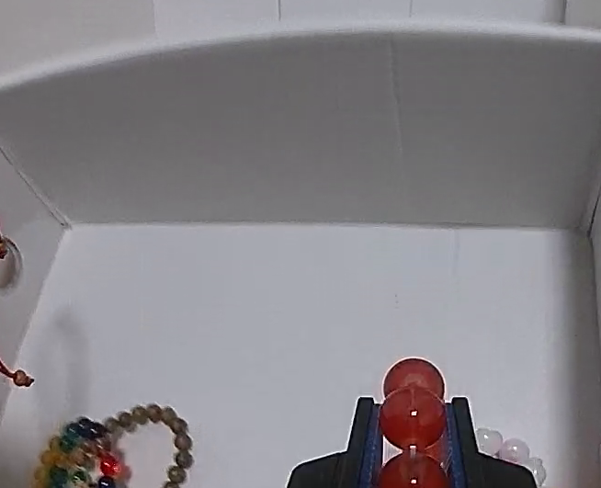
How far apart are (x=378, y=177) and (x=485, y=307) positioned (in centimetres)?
8.2

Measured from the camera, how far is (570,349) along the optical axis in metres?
0.23

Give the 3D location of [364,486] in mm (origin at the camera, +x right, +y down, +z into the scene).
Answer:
(10, 41, 89)

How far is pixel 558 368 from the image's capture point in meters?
0.23

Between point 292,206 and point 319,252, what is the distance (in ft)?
0.09

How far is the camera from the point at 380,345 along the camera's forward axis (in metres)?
0.26

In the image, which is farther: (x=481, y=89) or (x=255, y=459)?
(x=255, y=459)

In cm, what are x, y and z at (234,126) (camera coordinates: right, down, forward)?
(-3.2, -5.5, 26.5)

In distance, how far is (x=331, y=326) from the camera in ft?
0.90

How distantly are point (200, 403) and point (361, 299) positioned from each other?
0.10m

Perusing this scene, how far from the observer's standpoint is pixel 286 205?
30.5 cm

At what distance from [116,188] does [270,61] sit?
140 mm

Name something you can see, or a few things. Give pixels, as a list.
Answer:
- brown bead bracelet (160, 448)
- red bead bracelet (414, 475)

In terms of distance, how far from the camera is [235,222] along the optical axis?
12.89 inches

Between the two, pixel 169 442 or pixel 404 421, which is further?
pixel 169 442

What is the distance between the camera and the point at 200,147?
0.28 meters

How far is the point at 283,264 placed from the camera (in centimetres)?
30.4

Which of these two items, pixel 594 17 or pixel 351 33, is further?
pixel 594 17
